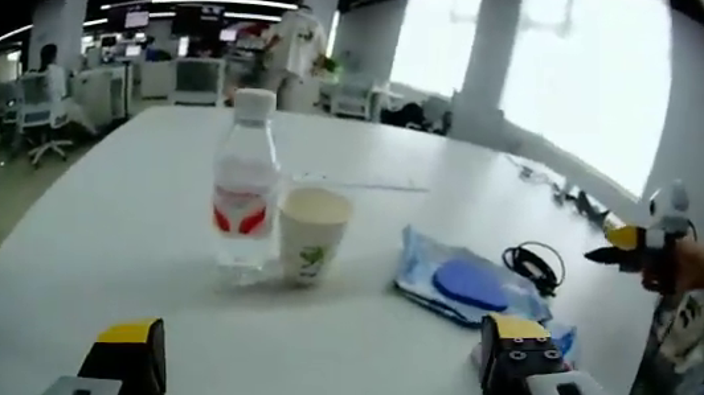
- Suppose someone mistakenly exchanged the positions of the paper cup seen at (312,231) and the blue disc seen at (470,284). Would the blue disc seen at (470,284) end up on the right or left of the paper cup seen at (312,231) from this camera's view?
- left
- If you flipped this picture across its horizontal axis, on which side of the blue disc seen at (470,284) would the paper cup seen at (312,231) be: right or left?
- left
